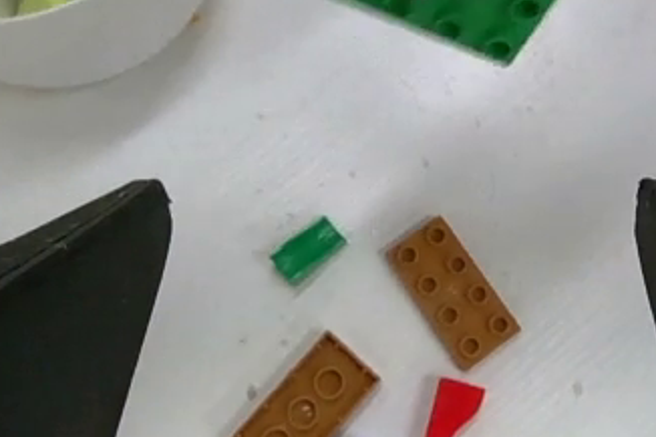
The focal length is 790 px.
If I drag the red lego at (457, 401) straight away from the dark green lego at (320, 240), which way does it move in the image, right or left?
right
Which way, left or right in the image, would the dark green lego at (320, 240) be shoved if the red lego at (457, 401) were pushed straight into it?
left
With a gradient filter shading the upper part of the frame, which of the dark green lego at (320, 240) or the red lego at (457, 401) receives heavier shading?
the dark green lego
